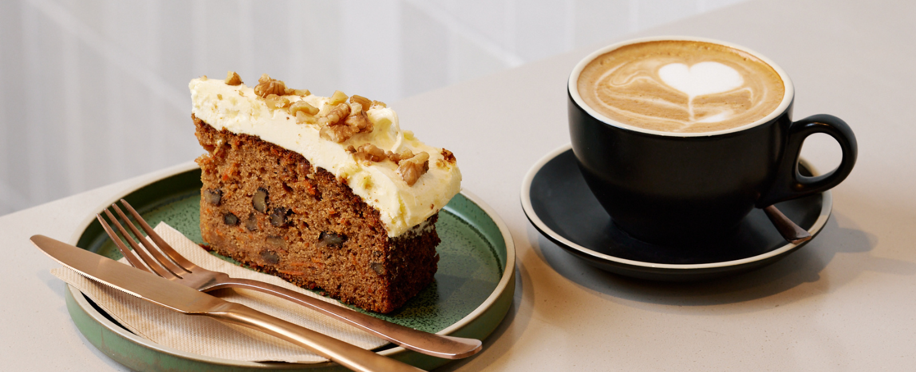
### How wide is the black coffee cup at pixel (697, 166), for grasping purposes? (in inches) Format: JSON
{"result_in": 3.6}

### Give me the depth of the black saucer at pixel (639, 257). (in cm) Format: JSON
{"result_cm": 55.0}

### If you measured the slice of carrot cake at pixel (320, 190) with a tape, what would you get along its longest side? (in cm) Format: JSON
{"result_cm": 13.0}

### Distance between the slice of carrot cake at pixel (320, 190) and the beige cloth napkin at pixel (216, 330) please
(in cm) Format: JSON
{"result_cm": 7.9}

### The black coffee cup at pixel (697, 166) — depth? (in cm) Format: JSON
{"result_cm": 51.6}

